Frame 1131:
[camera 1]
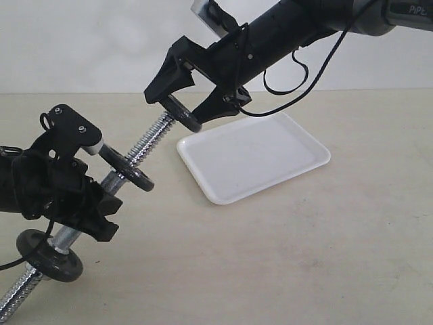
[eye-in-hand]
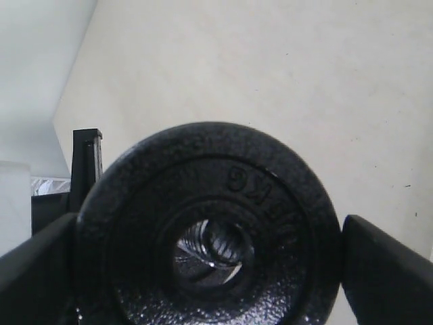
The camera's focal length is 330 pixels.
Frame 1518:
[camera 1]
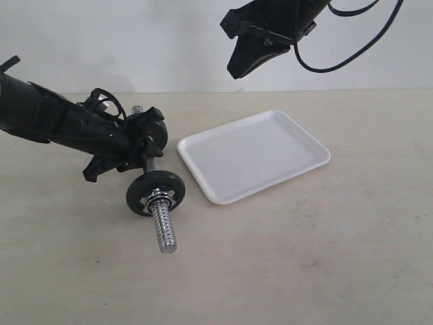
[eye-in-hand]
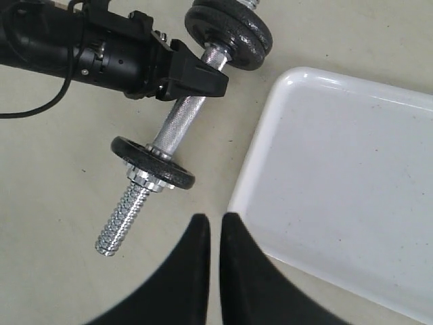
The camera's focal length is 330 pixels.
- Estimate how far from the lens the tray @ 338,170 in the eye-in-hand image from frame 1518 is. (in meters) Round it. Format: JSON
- {"value_m": 0.33}
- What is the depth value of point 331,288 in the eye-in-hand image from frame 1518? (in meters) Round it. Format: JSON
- {"value_m": 0.31}
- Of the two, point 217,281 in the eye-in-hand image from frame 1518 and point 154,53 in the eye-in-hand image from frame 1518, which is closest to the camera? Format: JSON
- {"value": "point 217,281 in the eye-in-hand image from frame 1518"}
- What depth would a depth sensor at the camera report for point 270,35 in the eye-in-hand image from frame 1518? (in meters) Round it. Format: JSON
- {"value_m": 0.30}
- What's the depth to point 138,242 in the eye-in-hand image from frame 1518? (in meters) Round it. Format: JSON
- {"value_m": 0.38}
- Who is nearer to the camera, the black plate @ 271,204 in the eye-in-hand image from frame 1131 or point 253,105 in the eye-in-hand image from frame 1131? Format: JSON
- {"value": "black plate @ 271,204 in the eye-in-hand image from frame 1131"}
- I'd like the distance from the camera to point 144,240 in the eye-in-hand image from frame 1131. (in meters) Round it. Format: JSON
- {"value_m": 0.10}
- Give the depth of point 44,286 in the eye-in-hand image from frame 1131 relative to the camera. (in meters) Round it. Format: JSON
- {"value_m": 0.08}
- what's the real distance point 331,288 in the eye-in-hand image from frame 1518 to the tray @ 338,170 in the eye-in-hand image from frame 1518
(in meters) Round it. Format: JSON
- {"value_m": 0.11}
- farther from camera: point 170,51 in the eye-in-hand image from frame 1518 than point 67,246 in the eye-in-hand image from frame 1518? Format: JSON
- {"value": false}
